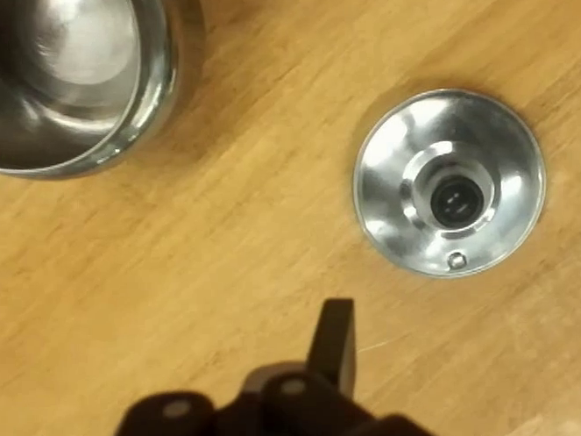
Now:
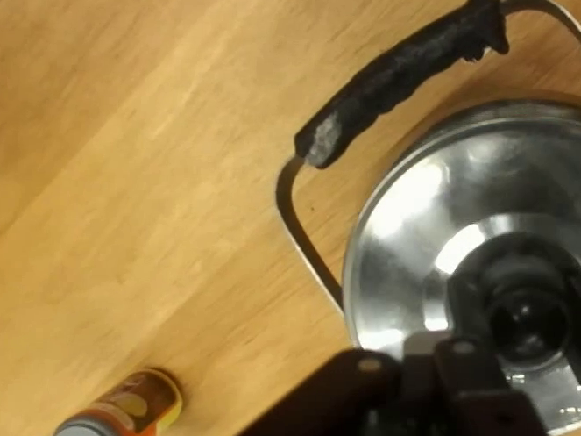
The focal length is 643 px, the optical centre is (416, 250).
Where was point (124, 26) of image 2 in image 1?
out of view
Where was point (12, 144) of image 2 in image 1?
out of view
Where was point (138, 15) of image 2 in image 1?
out of view
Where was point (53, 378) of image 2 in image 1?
out of view
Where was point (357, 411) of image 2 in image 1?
on the gripper
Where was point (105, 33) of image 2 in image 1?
out of view
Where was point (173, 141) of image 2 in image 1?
out of view
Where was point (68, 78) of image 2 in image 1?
out of view
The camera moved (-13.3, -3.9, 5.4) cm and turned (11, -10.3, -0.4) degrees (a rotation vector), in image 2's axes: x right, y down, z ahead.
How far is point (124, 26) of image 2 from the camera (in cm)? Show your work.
Same point in image 1: out of view, so can't triangulate
Depth: about 26.1 cm
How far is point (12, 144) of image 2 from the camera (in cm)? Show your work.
Same point in image 1: out of view, so can't triangulate
Depth: about 27.5 cm
